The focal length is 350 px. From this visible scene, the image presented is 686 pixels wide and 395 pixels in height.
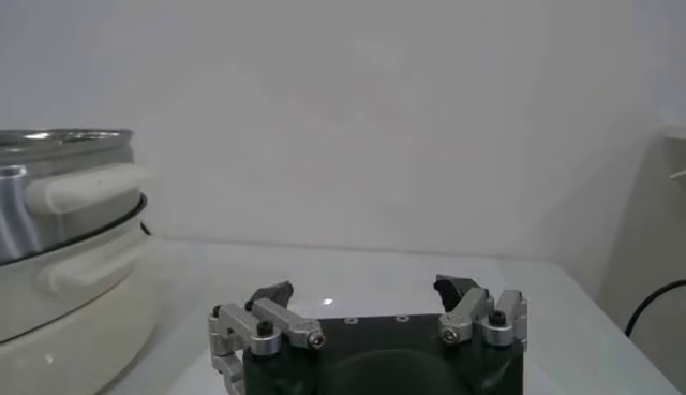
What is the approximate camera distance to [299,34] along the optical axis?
20.84 inches

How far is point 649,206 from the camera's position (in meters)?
0.53

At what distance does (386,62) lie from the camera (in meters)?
0.52

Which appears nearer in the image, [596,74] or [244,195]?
[596,74]

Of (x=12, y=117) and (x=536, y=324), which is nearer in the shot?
(x=536, y=324)

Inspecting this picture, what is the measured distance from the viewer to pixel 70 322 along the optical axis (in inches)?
11.02

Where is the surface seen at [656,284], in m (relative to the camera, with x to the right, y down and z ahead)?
(0.493, 0.128, 0.555)

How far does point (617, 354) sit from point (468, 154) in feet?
1.02

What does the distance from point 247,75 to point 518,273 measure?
0.52 m

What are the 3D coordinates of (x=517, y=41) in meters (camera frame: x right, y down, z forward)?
(0.239, -0.227, 0.489)

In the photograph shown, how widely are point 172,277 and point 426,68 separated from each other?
49.0 centimetres

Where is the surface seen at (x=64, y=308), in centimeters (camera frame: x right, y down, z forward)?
(-22.1, 8.2, 27.4)

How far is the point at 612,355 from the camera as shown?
35.9 centimetres

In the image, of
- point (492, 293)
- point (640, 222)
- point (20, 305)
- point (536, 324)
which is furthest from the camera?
point (640, 222)

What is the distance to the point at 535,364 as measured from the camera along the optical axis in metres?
0.35

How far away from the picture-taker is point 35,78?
0.62m

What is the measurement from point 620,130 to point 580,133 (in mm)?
53

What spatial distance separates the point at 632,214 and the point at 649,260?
83mm

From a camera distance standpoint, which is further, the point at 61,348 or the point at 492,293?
the point at 492,293

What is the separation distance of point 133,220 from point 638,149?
0.66m

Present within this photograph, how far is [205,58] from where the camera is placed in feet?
1.84

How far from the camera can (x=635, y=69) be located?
0.48m

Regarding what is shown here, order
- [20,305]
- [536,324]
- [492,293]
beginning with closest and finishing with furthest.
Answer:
[20,305], [536,324], [492,293]
